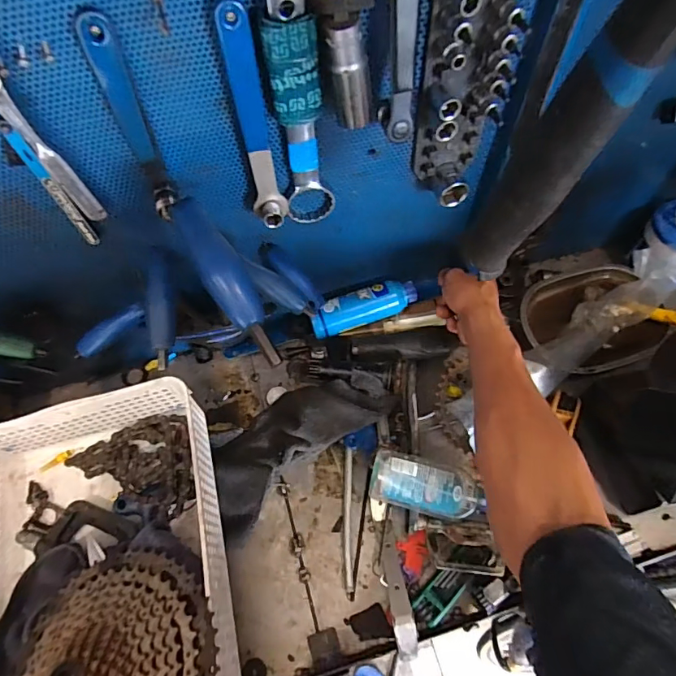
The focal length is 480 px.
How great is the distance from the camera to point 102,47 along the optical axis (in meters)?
0.330

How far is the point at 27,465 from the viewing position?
52.1cm

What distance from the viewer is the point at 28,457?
52.1 cm

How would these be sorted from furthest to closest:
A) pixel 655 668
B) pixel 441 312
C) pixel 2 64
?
pixel 441 312, pixel 2 64, pixel 655 668

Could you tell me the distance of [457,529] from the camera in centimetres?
53.9

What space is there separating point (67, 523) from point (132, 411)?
0.130m

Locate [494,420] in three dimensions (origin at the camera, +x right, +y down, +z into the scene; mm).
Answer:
(143, 76, 432)

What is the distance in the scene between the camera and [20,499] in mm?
505

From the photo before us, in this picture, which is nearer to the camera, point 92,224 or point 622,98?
point 622,98

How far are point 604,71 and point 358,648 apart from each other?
553 millimetres

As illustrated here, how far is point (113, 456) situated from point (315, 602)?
27.8 cm

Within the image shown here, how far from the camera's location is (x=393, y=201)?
0.539 meters

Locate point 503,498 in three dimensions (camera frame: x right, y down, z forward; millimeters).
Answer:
(136, 132, 386)

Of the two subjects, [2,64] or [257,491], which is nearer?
[2,64]

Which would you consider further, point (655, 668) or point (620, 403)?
point (620, 403)

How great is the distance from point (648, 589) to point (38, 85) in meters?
0.524

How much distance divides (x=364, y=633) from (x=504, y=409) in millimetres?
301

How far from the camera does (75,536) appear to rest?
48.8 cm

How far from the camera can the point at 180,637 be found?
36.2 cm

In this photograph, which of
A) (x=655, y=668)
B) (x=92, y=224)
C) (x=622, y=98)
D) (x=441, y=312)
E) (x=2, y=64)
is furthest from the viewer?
(x=441, y=312)

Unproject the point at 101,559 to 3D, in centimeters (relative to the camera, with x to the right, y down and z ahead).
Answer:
(-21.6, 20.3, 43.1)

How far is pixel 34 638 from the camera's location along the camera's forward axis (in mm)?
404

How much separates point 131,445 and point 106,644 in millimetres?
207
